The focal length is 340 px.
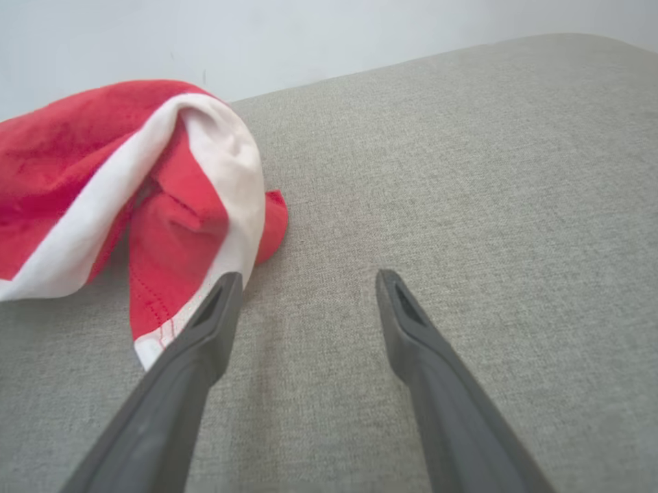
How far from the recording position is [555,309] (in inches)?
5.02

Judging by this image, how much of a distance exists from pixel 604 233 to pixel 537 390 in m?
0.084

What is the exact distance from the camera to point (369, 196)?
0.615 ft

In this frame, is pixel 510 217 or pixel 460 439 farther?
pixel 510 217

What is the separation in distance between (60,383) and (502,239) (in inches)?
8.12

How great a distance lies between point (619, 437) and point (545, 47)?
14.82 inches

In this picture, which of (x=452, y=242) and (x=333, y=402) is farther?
(x=452, y=242)

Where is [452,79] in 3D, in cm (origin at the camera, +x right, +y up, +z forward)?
(10.4, 14.2, 29.6)

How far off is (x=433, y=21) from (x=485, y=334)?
0.555m

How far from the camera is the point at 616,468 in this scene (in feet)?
0.300

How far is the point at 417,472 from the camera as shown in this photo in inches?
3.85

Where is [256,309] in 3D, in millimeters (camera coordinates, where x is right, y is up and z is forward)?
(-32, -28, 147)

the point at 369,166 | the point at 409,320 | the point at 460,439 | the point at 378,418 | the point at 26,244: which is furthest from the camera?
the point at 369,166

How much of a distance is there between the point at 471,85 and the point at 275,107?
167 mm

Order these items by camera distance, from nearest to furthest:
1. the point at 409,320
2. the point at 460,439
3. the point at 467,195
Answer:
the point at 460,439 → the point at 409,320 → the point at 467,195

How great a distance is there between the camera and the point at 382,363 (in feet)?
0.402

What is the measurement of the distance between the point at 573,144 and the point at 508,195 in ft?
0.210

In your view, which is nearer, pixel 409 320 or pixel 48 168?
pixel 409 320

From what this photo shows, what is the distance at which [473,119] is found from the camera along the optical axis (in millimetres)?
233

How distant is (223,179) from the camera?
0.117 m

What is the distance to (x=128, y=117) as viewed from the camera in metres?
0.134

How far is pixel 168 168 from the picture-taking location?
0.391ft

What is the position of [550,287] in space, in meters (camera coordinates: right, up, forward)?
(0.089, -0.017, 0.134)
